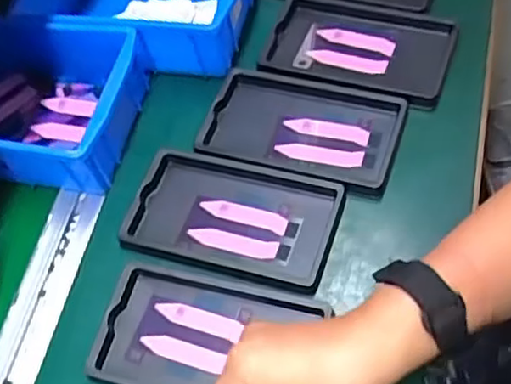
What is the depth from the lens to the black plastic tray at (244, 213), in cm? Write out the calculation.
Edges: (136, 195), (331, 243)
Actual span across the view: about 15.7 cm
Span in the image = sqrt((331 - 136)^2 + (243 - 195)^2) = 201 px
Focal length: about 640 px
Distance from the camera = focal length * actual span / span in the image = 640 * 15.7 / 201 = 50.0 cm
